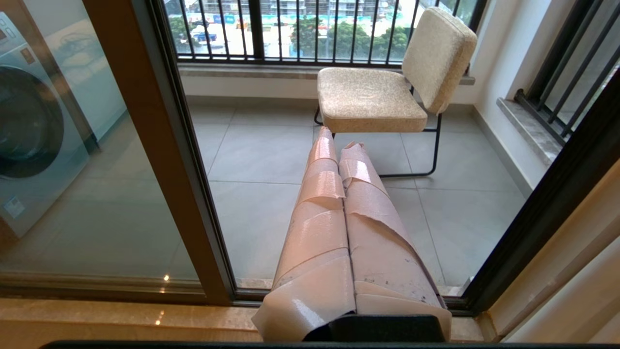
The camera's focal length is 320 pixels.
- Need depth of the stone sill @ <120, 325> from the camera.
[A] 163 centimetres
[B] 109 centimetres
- B
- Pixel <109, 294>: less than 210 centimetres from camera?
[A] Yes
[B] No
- A
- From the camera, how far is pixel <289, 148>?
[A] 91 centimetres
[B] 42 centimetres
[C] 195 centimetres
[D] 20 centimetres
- C
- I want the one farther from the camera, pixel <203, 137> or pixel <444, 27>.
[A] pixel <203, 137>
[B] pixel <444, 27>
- A
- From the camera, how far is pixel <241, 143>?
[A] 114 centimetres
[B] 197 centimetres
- B
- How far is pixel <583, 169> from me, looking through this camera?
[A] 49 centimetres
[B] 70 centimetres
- B
